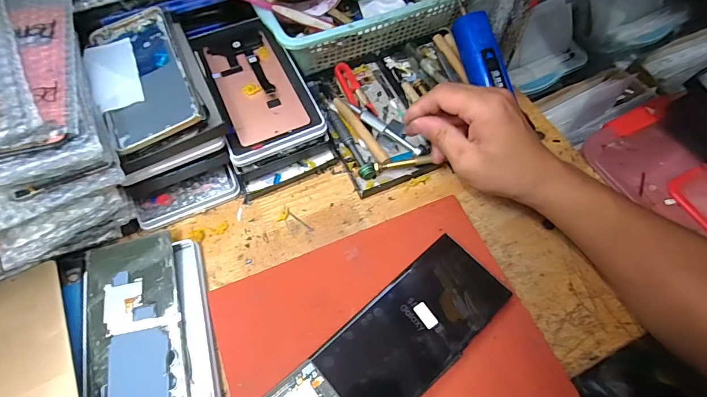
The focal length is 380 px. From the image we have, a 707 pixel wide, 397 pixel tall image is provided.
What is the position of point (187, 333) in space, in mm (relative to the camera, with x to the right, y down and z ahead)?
(-144, 117, 334)

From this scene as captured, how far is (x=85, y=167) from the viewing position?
0.948 ft

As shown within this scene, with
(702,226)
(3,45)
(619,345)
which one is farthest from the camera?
(702,226)

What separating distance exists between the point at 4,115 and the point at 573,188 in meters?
0.412

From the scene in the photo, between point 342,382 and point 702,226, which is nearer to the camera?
point 342,382

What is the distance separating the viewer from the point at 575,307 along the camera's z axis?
339mm

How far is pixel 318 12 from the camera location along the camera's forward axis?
0.459 metres

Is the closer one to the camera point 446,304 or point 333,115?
point 446,304

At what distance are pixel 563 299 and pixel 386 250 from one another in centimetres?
16.1

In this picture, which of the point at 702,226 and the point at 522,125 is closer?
the point at 522,125

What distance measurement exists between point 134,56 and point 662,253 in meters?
0.483

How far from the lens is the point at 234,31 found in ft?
1.446

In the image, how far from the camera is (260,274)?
0.358 metres

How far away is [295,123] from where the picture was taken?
15.11 inches

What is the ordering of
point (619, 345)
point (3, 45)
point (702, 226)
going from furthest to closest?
1. point (702, 226)
2. point (619, 345)
3. point (3, 45)

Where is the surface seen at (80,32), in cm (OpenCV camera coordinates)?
(-26.7, -16.3, 37.6)

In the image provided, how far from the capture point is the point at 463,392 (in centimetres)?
30.5

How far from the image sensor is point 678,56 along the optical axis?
0.502m

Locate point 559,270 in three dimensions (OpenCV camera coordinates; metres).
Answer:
(0.189, 0.066, 0.354)

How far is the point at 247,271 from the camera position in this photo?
362 mm

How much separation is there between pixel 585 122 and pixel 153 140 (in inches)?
20.55

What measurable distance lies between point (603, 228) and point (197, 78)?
0.372 m

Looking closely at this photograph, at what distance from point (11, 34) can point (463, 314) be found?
41.8cm
